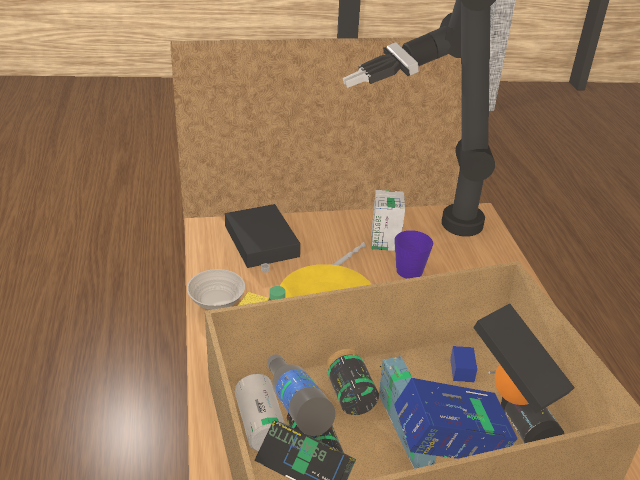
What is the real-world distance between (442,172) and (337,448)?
113.7 cm

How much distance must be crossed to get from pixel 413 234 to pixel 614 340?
1.238m

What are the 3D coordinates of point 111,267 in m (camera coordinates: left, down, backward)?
(0.767, 0.101, -2.719)

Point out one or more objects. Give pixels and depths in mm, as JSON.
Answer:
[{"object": "box", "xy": [523, 358], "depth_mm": 1186}]

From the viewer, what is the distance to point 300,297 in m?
1.295

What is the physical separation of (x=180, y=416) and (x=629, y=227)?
6.616 ft

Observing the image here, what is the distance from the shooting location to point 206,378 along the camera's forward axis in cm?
135.9

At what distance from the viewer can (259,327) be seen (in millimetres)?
1302

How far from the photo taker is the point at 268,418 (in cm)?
120.1

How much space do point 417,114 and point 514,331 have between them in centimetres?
90.4

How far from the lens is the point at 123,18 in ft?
12.820

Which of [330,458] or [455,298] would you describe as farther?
[455,298]

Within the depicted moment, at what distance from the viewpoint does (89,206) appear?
3038 mm

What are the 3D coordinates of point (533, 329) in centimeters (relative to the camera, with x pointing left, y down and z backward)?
(-39.6, 16.6, -137.3)

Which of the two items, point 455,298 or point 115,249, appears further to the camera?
point 115,249

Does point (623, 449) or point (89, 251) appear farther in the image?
point (89, 251)

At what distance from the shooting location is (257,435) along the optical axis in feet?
3.913

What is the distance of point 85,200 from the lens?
10.081 feet
